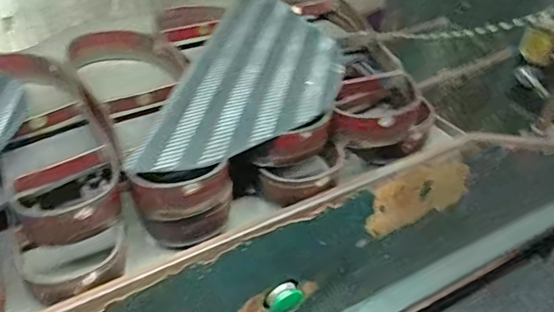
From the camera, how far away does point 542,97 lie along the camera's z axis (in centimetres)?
73.9

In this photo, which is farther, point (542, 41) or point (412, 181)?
point (542, 41)

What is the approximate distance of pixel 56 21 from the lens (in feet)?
4.825

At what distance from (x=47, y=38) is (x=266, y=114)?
1288 millimetres

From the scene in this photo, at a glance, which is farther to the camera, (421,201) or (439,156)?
(421,201)

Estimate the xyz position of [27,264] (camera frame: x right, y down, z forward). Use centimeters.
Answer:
(-19.9, 8.7, 37.3)

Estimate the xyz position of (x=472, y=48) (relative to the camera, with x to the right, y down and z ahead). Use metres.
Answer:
(0.308, -0.174, 0.834)

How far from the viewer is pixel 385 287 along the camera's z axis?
625 mm

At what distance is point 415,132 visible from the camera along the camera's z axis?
540mm

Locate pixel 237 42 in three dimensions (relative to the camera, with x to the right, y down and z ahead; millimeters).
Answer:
(-47, -130, 555)

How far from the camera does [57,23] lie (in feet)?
4.843

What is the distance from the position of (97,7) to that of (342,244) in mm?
1329

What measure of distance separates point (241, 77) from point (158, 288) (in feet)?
0.737

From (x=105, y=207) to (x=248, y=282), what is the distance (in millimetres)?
159

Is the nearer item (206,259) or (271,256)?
(206,259)

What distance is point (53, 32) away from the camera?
4.854 ft

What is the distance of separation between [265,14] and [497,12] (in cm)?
41.4

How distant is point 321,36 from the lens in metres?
0.584

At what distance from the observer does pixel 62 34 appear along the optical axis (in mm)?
1506

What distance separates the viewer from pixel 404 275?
639mm

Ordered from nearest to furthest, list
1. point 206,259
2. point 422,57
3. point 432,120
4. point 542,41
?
point 206,259
point 432,120
point 542,41
point 422,57

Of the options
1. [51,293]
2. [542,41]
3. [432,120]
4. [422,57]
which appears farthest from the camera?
[422,57]

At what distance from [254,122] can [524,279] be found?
0.531 metres
